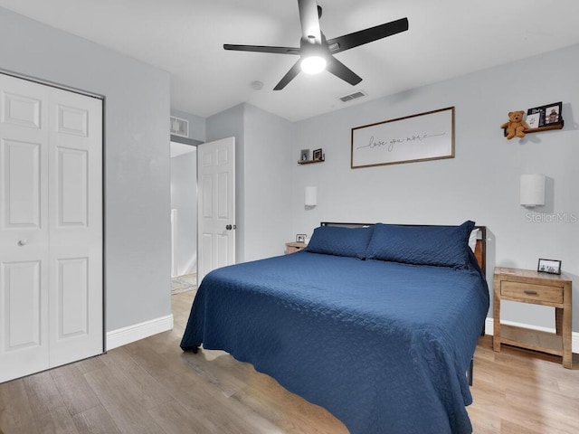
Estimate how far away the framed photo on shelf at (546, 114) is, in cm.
248.0
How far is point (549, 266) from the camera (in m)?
2.426
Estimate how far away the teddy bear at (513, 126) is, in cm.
259.0
